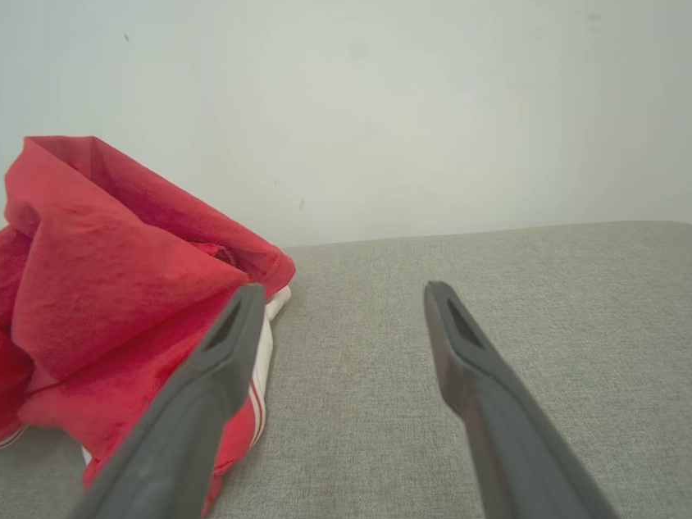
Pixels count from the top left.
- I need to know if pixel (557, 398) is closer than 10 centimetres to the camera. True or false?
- False
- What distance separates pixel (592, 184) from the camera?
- 55.6 centimetres
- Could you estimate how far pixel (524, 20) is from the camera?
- 48.8 centimetres
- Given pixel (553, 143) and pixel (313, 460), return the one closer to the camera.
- Pixel (313, 460)
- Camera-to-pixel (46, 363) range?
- 17.9 centimetres
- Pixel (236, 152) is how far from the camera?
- 58.3 centimetres
